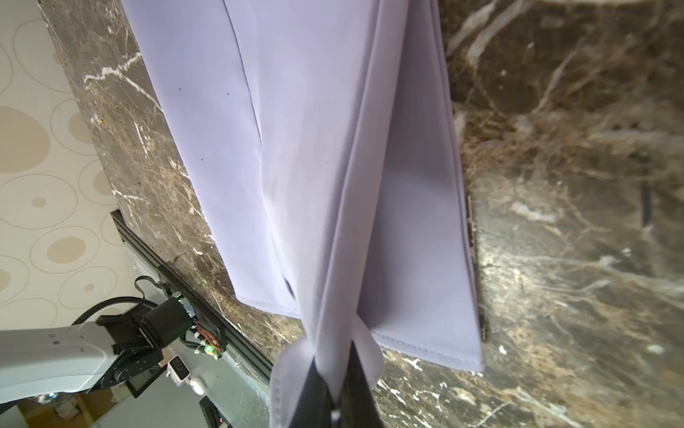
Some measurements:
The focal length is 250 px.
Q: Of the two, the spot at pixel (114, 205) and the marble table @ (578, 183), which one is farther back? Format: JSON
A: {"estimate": "spot at pixel (114, 205)"}
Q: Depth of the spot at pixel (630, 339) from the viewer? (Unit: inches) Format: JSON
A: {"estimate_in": 4.3}
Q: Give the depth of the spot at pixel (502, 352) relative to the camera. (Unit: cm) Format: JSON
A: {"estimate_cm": 14.5}
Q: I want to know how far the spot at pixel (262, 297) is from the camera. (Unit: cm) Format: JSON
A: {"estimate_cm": 25.4}
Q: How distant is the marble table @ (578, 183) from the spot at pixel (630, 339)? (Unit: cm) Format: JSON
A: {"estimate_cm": 6.8}
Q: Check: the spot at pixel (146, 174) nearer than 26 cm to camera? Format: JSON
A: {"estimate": false}
